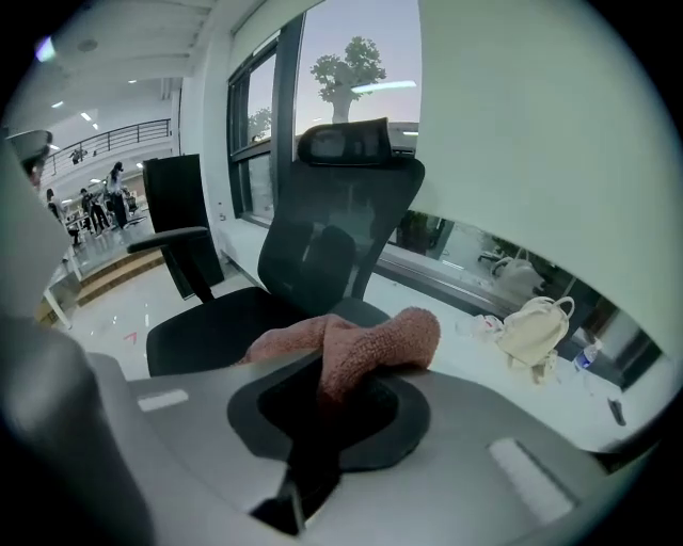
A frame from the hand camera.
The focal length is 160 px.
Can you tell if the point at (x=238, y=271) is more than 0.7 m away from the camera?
yep

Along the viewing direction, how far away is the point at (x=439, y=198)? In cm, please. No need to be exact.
Estimated at 44 cm.

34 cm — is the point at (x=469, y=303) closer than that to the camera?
nope

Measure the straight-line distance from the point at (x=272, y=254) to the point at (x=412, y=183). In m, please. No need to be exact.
~0.53 m

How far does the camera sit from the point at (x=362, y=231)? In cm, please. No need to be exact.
44 cm, roughly.

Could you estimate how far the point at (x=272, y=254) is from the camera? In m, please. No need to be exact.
0.59 m or so.

